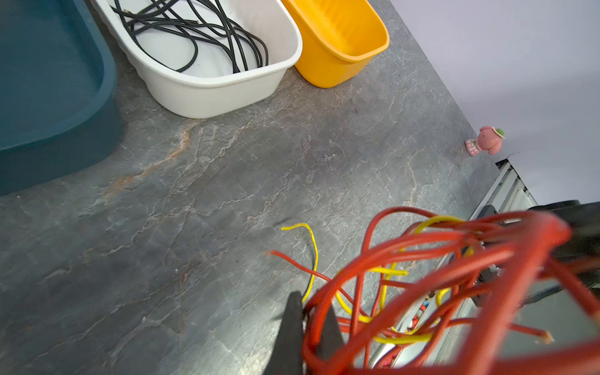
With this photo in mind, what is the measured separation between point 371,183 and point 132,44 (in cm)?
27.6

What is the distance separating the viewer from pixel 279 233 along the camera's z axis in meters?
0.216

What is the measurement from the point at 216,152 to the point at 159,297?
0.125 metres

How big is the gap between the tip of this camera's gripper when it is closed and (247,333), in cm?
11.4

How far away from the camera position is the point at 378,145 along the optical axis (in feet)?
1.087

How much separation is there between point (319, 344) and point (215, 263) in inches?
5.66

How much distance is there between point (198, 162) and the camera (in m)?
0.204

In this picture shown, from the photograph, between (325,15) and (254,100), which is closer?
(254,100)

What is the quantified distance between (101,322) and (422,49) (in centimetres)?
73.5

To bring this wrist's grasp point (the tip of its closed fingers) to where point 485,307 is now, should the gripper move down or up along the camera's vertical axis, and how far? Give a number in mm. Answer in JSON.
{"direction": "up", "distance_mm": 32}

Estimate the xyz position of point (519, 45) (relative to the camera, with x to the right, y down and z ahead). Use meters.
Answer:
(0.458, -0.277, 0.448)

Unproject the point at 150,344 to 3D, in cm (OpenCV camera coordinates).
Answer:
(-10.9, 10.6, 14.9)

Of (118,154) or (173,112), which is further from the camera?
(173,112)

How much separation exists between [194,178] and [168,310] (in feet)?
0.333

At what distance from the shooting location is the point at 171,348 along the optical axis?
0.501 feet

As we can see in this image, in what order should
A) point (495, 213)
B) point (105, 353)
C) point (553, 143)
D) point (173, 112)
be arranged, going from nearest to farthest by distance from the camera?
point (105, 353) < point (173, 112) < point (495, 213) < point (553, 143)

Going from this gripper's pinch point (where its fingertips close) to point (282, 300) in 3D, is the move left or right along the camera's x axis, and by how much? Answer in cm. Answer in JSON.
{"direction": "left", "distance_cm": 2.0}

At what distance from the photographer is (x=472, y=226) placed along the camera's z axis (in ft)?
0.298

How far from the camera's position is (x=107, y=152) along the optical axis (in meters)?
0.168

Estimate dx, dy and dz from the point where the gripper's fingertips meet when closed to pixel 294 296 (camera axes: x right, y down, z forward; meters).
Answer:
(-0.003, -0.007, -0.006)

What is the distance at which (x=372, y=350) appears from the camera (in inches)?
8.64

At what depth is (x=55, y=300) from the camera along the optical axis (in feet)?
0.449

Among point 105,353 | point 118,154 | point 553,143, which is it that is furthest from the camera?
point 553,143

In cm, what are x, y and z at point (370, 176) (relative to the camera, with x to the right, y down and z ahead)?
(9.4, -1.1, 30.0)

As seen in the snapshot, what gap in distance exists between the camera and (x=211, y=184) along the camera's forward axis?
0.203 metres

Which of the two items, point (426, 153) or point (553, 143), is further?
point (553, 143)

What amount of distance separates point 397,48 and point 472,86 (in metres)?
0.212
